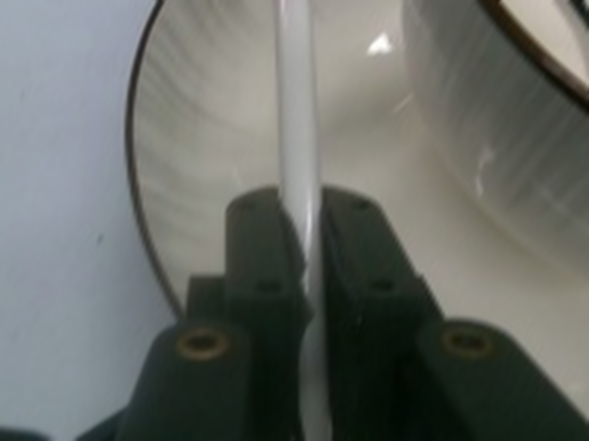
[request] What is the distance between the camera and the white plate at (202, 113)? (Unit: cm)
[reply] The white plate at (202, 113) sits about 14.7 cm away.
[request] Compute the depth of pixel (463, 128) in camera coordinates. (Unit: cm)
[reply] Roughly 10.7 cm.
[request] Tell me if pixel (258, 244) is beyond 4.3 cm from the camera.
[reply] Yes.
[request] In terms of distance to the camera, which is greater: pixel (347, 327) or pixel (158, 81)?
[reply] Pixel (158, 81) is further away.
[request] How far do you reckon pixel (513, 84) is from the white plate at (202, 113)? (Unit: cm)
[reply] approx 7.6 cm
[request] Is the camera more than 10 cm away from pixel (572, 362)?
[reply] Yes.
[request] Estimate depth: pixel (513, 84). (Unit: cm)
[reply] I'd say 9.1 cm.
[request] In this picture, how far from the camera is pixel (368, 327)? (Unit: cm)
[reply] Looks like 7.5 cm.
